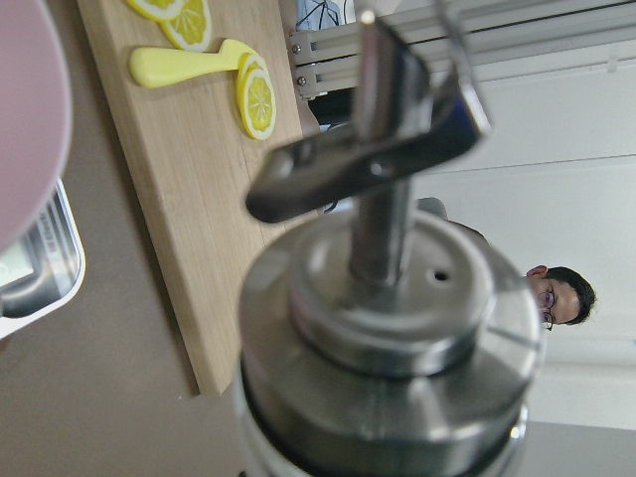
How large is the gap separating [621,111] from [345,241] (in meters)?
2.385

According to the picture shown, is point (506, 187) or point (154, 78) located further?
point (506, 187)

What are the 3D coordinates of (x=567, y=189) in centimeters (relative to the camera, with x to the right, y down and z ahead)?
(119.2, -22.9, 220.1)

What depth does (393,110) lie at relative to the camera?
9.3cm

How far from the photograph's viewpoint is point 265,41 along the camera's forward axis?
16.31 inches

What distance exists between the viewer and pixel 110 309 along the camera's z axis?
0.259 meters

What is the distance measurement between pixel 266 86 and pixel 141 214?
0.168 meters

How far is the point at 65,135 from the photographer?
0.307ft

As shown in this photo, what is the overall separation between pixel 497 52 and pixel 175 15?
1.016 feet

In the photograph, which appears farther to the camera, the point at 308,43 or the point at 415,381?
the point at 308,43

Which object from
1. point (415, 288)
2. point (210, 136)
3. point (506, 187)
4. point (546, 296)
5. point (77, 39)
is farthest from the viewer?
point (506, 187)

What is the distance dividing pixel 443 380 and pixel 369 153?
5.5 cm

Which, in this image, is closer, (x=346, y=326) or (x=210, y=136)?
(x=346, y=326)

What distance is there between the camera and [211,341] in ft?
1.048

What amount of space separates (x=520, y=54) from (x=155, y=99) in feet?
1.138

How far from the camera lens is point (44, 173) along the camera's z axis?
9.0 cm

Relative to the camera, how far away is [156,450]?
11.31 inches

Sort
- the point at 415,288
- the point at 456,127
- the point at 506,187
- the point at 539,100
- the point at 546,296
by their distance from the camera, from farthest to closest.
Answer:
the point at 506,187, the point at 539,100, the point at 546,296, the point at 415,288, the point at 456,127

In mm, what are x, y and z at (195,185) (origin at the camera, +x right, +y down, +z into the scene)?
(-83, -35, 309)

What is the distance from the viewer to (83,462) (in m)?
0.238

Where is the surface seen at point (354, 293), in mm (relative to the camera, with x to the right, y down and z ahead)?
(9, 14, 115)

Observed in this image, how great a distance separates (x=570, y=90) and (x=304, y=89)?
2.008 meters

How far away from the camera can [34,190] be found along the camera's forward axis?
88 millimetres
